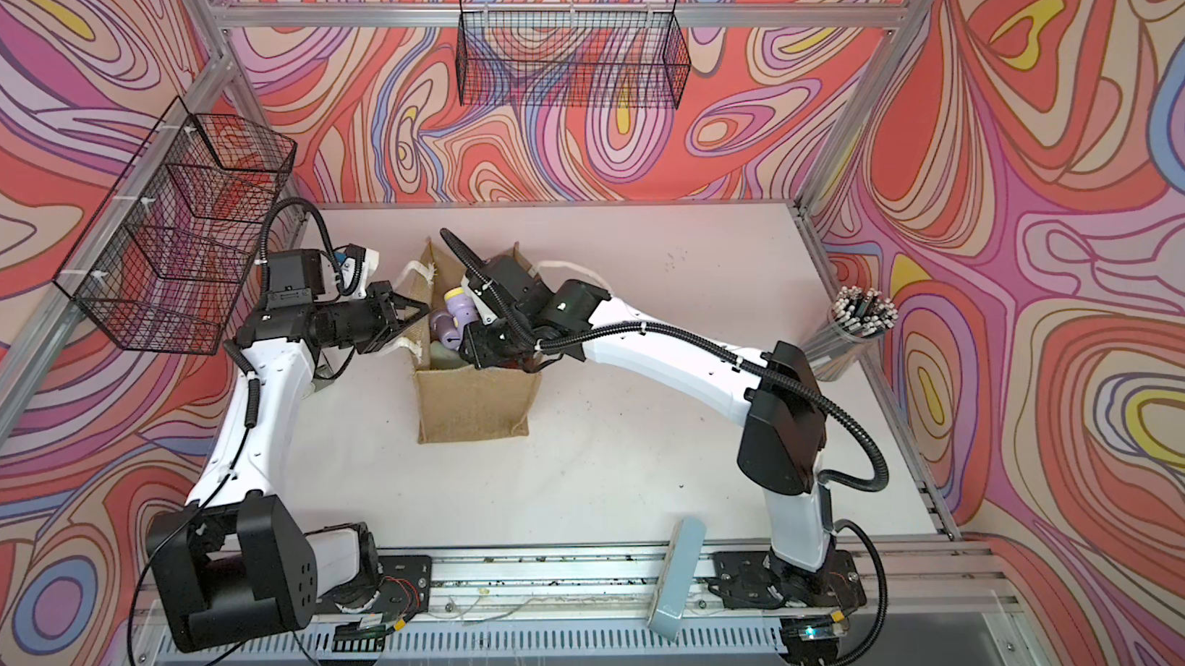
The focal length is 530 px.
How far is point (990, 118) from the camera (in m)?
0.763
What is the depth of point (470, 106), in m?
1.074
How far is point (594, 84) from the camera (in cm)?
103.2
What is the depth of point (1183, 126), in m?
0.537
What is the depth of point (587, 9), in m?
0.898
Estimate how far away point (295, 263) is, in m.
0.632
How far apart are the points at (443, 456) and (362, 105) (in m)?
0.690
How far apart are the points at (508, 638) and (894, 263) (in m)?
0.896
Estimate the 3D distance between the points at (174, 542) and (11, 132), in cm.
49.1
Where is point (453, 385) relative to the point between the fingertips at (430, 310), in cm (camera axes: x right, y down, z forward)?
4.4, 9.5, -6.1
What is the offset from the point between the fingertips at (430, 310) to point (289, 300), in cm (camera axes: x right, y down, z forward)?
-13.7, -2.8, -15.7
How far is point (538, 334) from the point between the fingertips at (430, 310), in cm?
25.1
